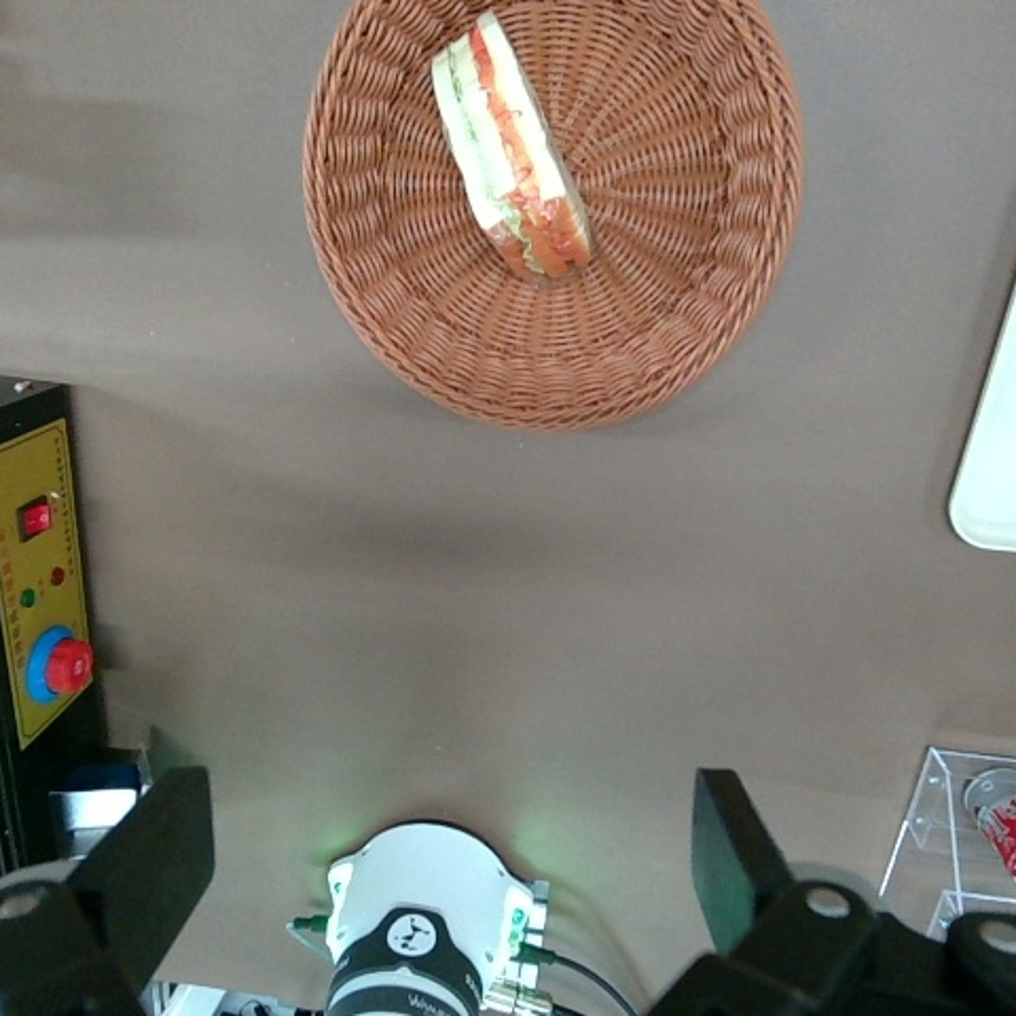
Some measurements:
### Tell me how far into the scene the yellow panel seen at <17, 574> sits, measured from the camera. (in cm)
58.1 cm

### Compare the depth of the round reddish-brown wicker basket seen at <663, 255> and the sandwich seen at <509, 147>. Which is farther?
The round reddish-brown wicker basket

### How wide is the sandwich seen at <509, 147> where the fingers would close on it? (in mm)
54 mm

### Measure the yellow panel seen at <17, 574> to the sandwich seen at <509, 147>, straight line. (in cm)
44.7 cm

